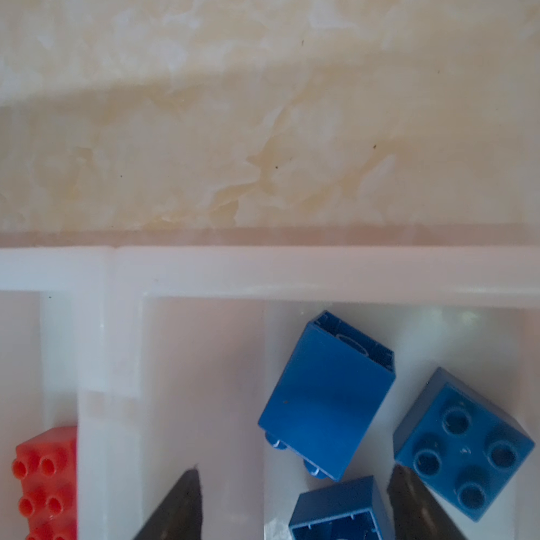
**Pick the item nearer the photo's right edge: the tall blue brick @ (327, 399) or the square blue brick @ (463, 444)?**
the square blue brick

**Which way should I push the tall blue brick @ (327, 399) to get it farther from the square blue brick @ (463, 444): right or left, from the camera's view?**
left

